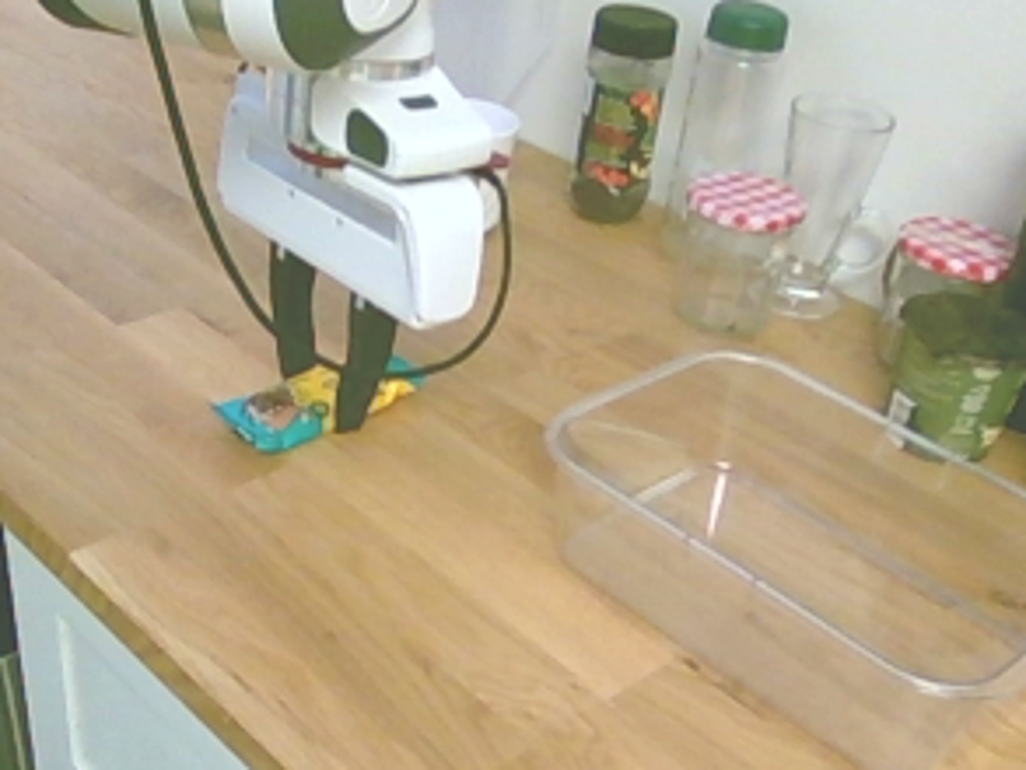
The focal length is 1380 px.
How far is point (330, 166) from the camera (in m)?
0.725
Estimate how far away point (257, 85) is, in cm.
78.9
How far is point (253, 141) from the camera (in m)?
0.788
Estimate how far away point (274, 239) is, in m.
0.809
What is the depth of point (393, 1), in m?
0.624
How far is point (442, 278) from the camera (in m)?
0.707
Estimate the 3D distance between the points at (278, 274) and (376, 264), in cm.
10.8
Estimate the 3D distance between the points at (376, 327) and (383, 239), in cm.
5.9
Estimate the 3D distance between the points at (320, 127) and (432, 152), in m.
0.063
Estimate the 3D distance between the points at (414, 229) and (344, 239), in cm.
6.9
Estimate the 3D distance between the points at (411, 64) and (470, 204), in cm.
7.5
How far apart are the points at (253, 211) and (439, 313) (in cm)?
15.9
